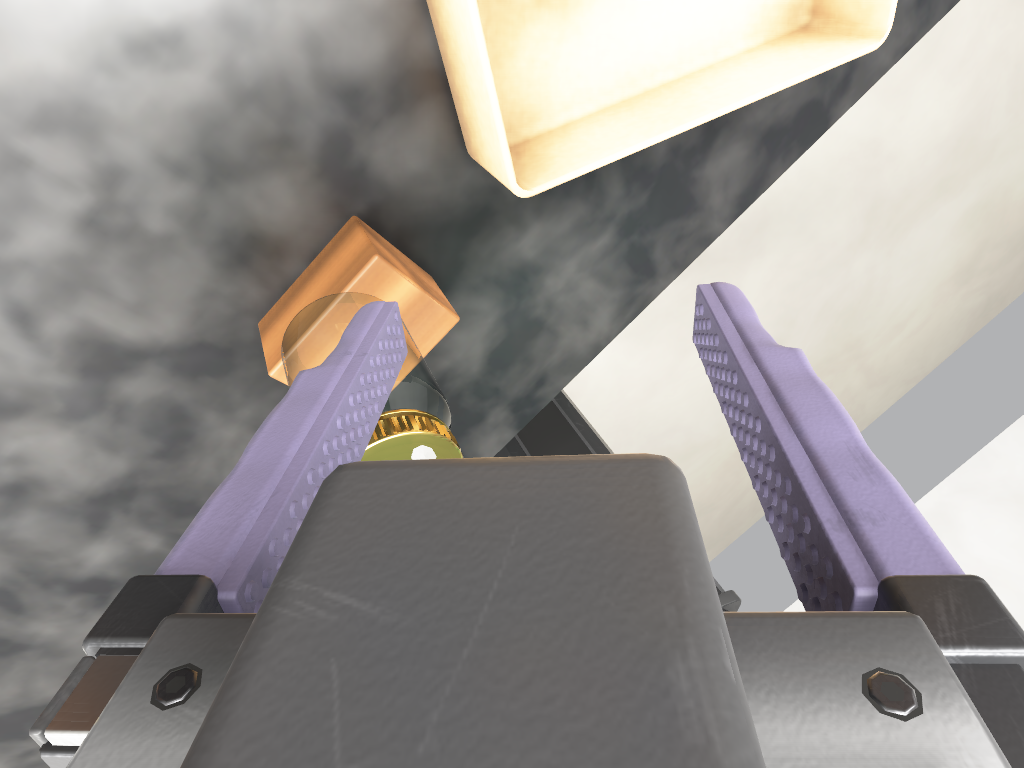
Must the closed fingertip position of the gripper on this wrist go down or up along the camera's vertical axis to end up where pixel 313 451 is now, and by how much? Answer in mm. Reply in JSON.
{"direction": "down", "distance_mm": 30}

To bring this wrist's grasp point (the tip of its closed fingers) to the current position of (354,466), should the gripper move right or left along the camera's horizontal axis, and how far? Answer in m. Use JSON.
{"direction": "left", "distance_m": 0.023}

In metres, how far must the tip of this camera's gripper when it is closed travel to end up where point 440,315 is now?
0.15

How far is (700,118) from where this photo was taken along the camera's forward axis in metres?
0.29

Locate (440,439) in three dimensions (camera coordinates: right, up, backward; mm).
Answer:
(-26, -20, -216)

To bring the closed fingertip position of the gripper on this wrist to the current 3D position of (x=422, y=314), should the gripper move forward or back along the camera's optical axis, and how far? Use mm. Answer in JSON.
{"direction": "forward", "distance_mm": 134}

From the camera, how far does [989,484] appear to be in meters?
3.37

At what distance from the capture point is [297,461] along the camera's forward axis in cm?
10.7

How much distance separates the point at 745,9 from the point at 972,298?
2.66 m

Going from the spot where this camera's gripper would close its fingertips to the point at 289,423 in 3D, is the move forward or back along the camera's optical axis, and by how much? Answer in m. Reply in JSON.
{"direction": "back", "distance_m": 0.051}

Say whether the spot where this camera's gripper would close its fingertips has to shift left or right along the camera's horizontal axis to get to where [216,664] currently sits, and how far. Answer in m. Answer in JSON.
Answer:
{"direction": "left", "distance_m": 0.040}

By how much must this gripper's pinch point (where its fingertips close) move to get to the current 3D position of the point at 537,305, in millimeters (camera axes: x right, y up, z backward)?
(7, 34, -227)

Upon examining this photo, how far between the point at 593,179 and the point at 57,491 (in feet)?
1.15

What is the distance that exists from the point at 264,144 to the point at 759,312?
5.961 feet

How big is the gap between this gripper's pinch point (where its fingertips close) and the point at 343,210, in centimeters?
18.2

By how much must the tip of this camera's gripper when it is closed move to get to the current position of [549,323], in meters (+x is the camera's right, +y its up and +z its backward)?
(0.016, 0.023, -0.240)

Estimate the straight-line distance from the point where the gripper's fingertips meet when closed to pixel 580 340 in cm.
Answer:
26.5

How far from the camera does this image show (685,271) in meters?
1.62

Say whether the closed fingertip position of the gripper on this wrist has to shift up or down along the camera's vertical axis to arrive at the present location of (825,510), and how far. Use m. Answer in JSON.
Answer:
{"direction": "down", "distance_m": 0.036}

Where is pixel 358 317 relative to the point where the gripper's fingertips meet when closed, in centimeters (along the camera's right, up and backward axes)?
(-5.0, 0.0, 0.9)
